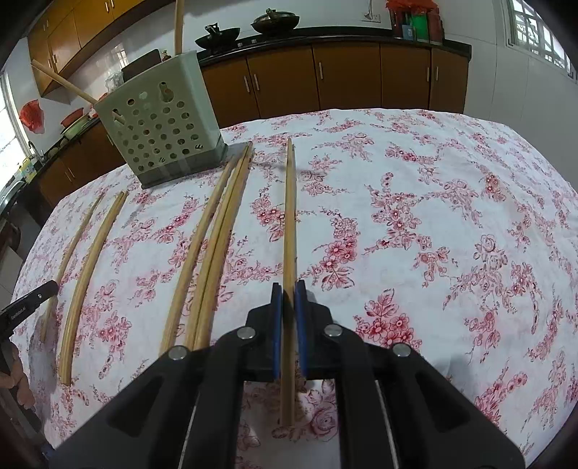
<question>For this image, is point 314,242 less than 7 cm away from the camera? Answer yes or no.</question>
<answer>No</answer>
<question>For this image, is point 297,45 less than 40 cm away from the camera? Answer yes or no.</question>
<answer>No</answer>
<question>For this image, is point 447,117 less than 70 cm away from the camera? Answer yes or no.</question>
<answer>Yes</answer>
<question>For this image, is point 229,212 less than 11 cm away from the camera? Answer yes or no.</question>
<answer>No</answer>
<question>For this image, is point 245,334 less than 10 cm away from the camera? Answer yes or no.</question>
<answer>Yes</answer>
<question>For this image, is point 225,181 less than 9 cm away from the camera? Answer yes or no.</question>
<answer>No</answer>
